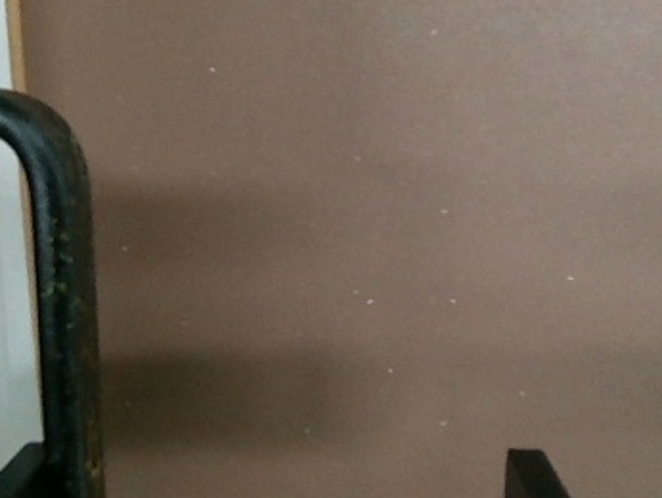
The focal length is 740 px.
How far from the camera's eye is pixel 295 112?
280mm

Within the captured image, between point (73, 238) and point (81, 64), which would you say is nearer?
point (73, 238)

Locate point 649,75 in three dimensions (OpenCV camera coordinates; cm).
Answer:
(11.8, -6.4, 27.1)

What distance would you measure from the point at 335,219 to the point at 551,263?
8.5 cm

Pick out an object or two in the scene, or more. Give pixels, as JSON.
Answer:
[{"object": "black wire handle", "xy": [67, 318]}]

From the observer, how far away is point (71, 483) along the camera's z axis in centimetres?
13.7

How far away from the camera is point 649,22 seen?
0.27 metres

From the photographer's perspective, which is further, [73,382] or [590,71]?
[590,71]

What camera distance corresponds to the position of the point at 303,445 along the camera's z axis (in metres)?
0.31

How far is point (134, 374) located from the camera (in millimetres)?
305

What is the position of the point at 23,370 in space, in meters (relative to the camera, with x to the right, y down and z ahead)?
(-0.085, 0.034, 0.208)

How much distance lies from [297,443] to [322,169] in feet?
0.37

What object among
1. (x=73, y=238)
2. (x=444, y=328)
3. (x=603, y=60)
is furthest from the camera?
(x=444, y=328)

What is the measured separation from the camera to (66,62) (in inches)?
11.05

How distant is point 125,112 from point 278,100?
5.9 centimetres

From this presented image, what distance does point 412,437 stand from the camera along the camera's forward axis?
305 millimetres

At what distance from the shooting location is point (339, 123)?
28.0 centimetres

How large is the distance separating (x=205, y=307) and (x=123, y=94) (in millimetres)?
89
